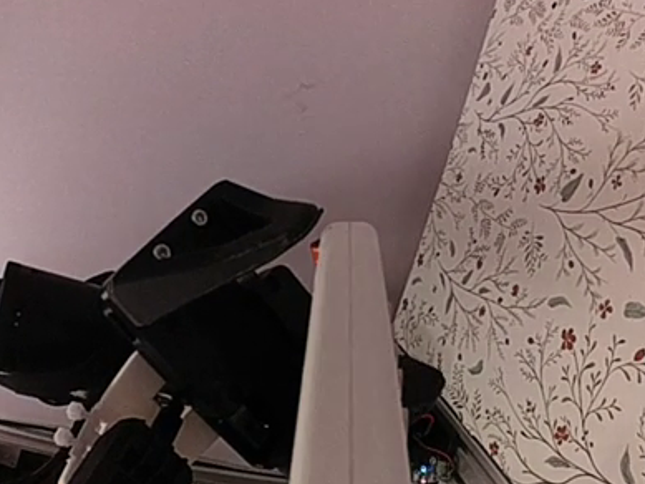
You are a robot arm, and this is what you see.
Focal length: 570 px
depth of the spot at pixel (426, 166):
789 mm
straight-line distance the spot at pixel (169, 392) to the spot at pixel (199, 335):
30 mm
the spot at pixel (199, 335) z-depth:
215 mm
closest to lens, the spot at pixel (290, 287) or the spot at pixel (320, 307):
the spot at pixel (320, 307)
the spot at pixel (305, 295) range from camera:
243 mm
